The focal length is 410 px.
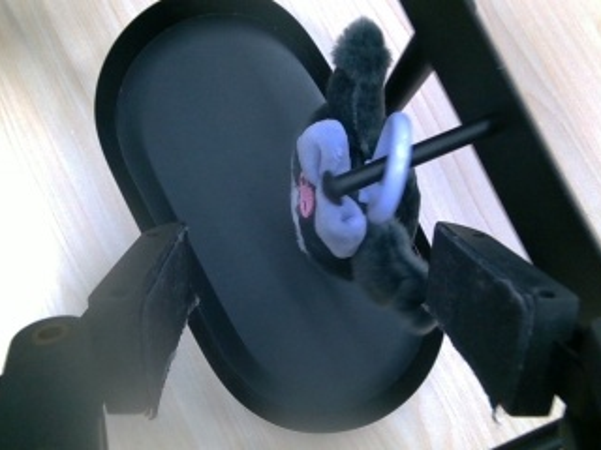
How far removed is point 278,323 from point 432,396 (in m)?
0.114

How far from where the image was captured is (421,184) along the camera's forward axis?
284 millimetres

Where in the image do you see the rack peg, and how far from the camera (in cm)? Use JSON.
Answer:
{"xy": [421, 152], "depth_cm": 10.5}

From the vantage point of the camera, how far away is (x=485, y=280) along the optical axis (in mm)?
80

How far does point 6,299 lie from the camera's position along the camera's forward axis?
275 mm

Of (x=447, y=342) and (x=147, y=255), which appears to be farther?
(x=447, y=342)

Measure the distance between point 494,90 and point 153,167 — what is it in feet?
0.772

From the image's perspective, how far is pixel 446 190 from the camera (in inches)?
11.17

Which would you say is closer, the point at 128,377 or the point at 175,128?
the point at 128,377

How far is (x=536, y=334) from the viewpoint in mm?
69

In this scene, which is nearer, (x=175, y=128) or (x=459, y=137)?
(x=459, y=137)

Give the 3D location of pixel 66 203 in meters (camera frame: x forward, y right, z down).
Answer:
(0.278, -0.166, -0.015)

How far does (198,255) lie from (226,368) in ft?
0.256

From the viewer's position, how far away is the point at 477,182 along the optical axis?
0.935 feet

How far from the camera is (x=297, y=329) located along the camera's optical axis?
0.901 ft

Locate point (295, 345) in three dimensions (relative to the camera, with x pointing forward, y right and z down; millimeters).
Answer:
(274, -4, 81)

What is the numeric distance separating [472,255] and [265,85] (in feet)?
0.755

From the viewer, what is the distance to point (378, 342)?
274 millimetres
